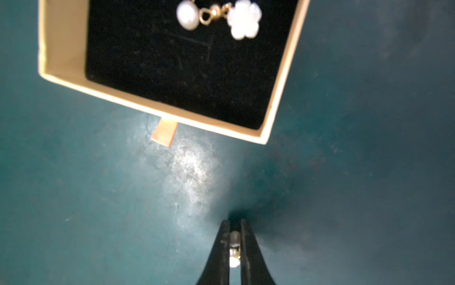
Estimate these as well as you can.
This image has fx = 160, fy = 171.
[request] How far laterally do the gripper fingers have to travel to be aligned with the drawer @ (62, 56) (centimetres)? Round it. Just the number. Positive means left.
[reply] 8
[request] remaining TCP advance to the pearl-and-flower earring @ (216, 14) (centimetres)? Round it. Just the number.
[reply] 4
[request] alignment move for the pearl-and-flower earring @ (216, 14) (centimetres)? Round it. Just the number. Positive means left and up.
[reply] (1, 11)
